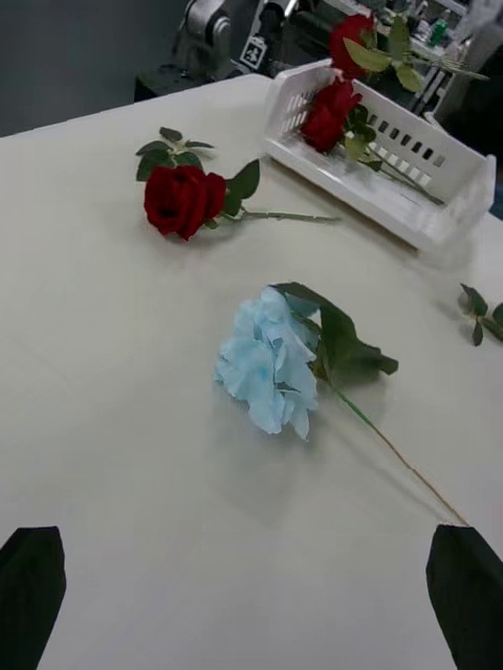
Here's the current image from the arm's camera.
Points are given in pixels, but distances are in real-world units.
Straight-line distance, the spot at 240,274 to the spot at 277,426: 0.215 meters.
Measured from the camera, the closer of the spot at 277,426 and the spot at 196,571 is the spot at 196,571.
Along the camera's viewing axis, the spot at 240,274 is 0.473 meters out.
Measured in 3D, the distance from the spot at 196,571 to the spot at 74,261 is 0.297 meters.
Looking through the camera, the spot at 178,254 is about 0.458 meters away.
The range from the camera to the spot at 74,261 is 0.401 meters.
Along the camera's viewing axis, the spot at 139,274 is 0.420 meters out.
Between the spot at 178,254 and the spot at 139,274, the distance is 0.058 meters.
